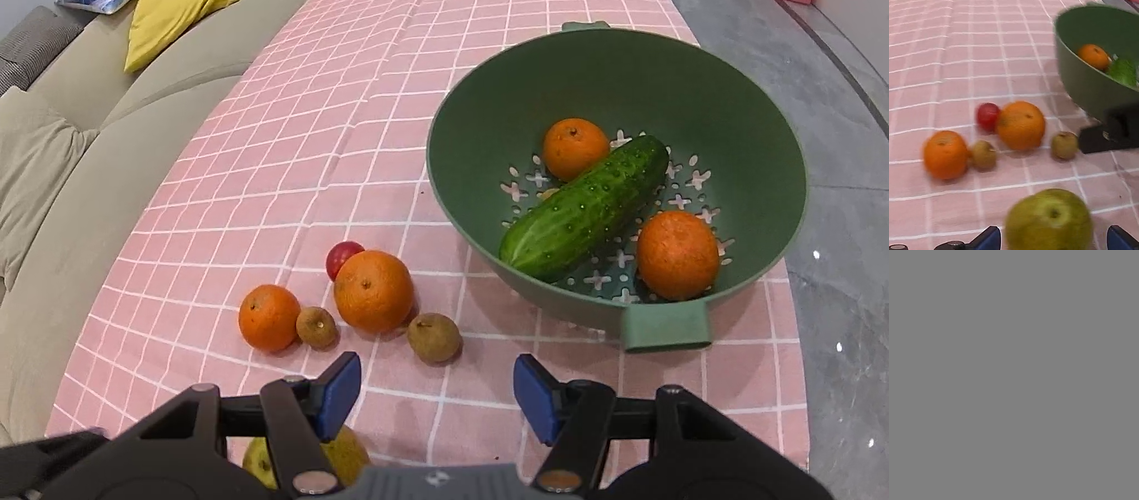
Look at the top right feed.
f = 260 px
3D dist the green pear located at column 1048, row 232 to the red cherry tomato located at column 986, row 116:
146mm
depth at the spot at pixel column 1131, row 158:
260mm
estimated depth of the green pear located at column 1048, row 232:
142mm
